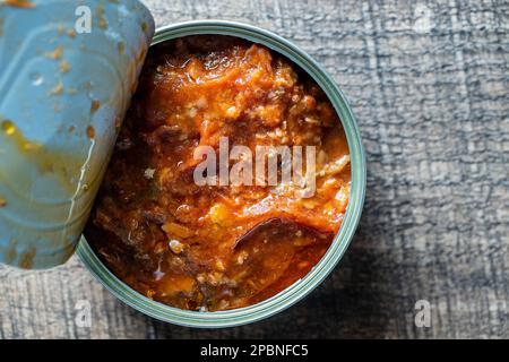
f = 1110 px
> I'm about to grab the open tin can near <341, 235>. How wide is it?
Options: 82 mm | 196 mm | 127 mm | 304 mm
82 mm
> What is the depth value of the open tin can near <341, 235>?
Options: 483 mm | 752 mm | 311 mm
311 mm
